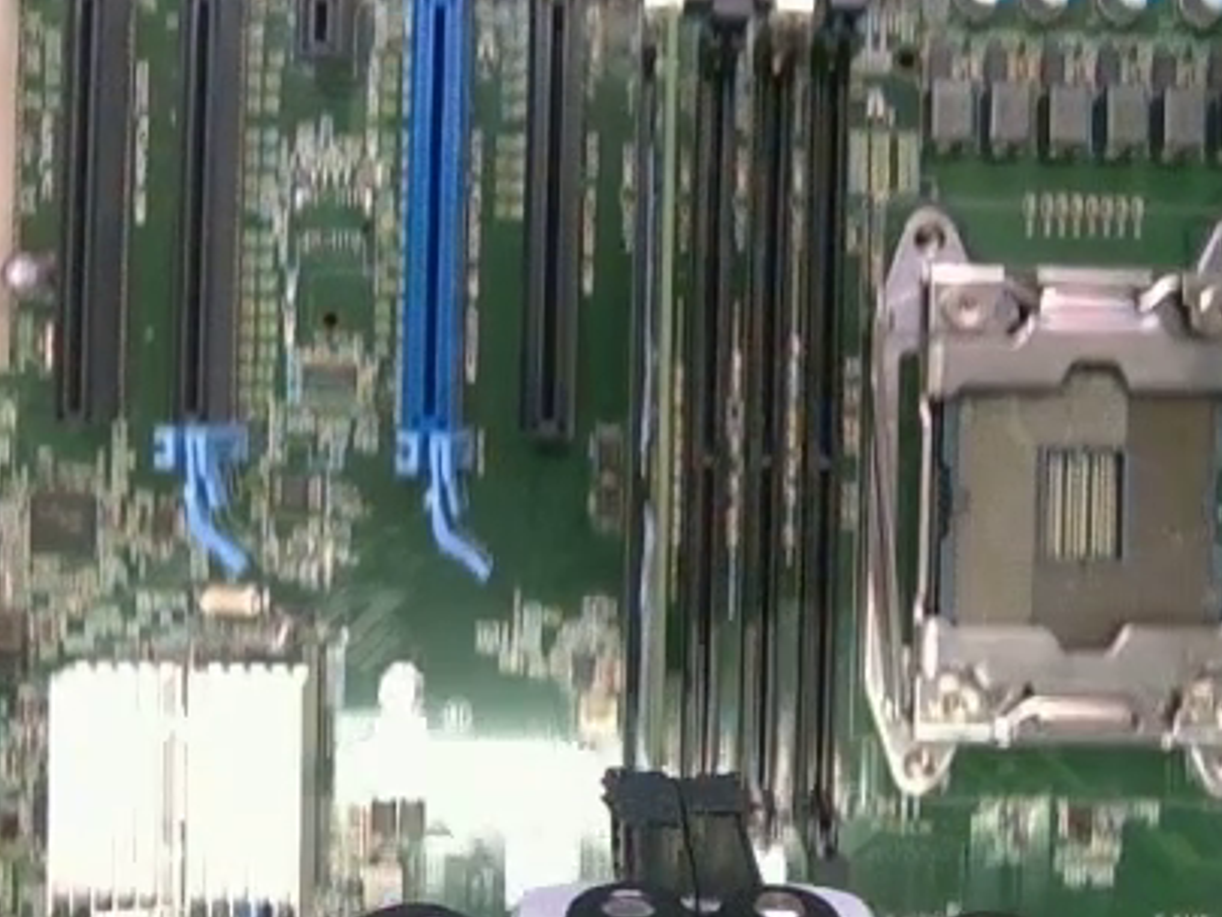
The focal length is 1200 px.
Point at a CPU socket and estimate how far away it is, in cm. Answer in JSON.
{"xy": [1093, 491], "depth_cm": 21.3}
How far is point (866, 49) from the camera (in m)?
0.216
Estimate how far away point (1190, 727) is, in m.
0.210
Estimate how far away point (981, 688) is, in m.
0.211
